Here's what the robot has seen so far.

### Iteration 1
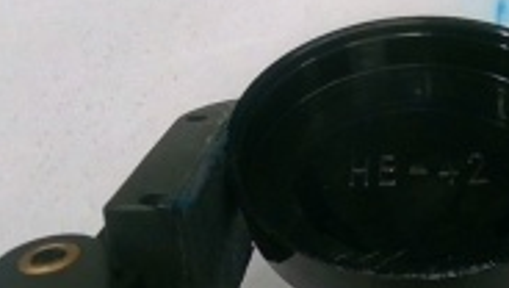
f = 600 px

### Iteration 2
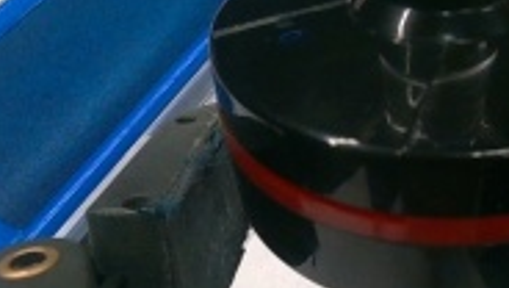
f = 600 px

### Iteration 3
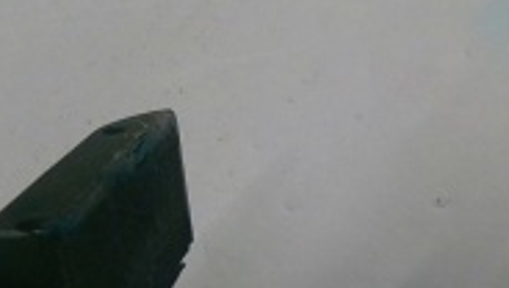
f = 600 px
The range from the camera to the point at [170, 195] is 10.1 centimetres.
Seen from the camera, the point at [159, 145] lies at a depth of 9.7 centimetres.
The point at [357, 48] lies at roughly 17.0 centimetres from the camera.
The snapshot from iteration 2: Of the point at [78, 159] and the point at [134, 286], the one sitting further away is the point at [78, 159].
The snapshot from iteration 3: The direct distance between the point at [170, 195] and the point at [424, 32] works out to 9.8 centimetres.
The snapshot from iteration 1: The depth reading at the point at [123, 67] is 20.1 centimetres.
